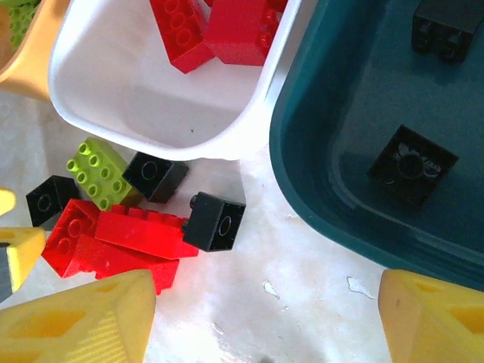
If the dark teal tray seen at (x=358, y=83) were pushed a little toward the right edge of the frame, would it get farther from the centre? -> yes
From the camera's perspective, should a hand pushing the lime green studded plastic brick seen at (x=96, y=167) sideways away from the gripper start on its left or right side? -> right
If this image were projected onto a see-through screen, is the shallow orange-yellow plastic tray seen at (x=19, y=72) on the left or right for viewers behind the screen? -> right
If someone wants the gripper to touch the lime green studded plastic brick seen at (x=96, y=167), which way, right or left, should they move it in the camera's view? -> left
